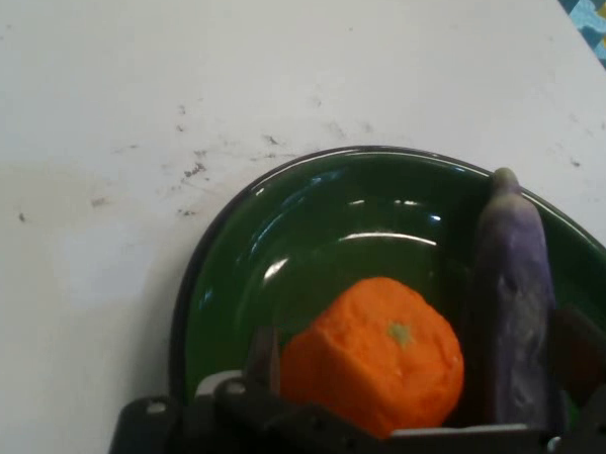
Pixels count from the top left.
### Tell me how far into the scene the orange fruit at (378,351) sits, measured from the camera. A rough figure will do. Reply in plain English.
The camera sees the orange fruit at (378,351) at a depth of 201 mm.

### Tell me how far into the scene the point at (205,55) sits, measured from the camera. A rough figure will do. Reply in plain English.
The camera sees the point at (205,55) at a depth of 345 mm.

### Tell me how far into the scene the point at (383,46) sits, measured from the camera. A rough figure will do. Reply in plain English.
The camera sees the point at (383,46) at a depth of 407 mm.

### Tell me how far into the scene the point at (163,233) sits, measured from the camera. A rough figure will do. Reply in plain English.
The camera sees the point at (163,233) at a depth of 264 mm.

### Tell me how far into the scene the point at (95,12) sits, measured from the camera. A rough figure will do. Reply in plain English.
The camera sees the point at (95,12) at a depth of 338 mm.

